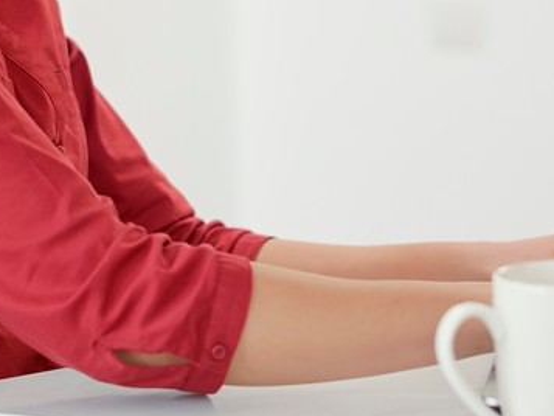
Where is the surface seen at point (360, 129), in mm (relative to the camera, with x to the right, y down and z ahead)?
(167, -156, 3238)

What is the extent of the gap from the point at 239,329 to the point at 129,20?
2154 mm

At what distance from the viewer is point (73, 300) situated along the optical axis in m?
1.04

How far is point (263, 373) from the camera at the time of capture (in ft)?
3.50

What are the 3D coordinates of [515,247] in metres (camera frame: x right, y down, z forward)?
(0.19, 0.03, 1.31)

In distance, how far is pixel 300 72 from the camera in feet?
10.7

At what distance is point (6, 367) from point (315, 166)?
2.05 meters

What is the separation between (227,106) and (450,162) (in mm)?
487

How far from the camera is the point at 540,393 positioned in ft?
2.71

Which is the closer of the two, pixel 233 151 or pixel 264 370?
pixel 264 370

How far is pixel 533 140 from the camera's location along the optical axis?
9.87ft

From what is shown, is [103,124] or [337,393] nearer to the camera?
[337,393]

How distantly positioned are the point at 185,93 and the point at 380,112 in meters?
0.39

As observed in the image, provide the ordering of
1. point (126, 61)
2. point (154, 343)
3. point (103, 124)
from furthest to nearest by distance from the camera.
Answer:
1. point (126, 61)
2. point (103, 124)
3. point (154, 343)

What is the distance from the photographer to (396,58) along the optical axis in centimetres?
319

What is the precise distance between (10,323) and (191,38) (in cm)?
221

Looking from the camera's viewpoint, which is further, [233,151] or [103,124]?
[233,151]

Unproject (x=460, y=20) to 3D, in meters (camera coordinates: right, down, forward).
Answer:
(0.35, -0.36, 3.10)

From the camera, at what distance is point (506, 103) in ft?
10.0

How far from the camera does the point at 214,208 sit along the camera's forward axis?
331cm

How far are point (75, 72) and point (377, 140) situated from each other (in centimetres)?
177

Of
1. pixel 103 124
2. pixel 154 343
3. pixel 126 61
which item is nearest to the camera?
pixel 154 343

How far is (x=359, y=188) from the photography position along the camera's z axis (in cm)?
326
